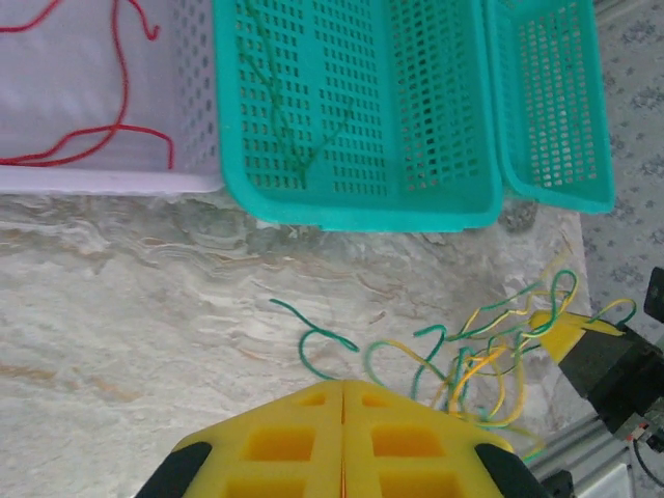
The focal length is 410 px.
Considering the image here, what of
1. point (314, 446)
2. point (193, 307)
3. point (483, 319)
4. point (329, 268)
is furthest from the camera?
point (483, 319)

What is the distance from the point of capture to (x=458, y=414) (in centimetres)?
45.8

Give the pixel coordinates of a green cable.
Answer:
[304, 166]

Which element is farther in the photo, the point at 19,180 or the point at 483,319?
the point at 483,319

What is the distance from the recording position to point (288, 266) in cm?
35.7

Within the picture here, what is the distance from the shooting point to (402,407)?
7.6cm

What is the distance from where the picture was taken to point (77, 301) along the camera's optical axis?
0.264 metres

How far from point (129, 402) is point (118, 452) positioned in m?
0.032

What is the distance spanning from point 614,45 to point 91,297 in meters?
0.878

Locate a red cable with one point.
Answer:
[113,130]

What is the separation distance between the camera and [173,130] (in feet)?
0.993

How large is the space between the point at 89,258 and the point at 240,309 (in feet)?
0.370

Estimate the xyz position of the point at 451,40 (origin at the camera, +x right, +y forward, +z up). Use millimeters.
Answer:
(112, 395, 204)

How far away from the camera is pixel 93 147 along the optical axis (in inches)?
10.51

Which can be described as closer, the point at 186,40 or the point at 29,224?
the point at 29,224

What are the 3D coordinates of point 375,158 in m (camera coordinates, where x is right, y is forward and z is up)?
(0.040, 0.425, 0.095)

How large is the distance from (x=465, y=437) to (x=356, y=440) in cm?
1.7

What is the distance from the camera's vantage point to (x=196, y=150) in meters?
0.263

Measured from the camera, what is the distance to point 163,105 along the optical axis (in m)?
0.304
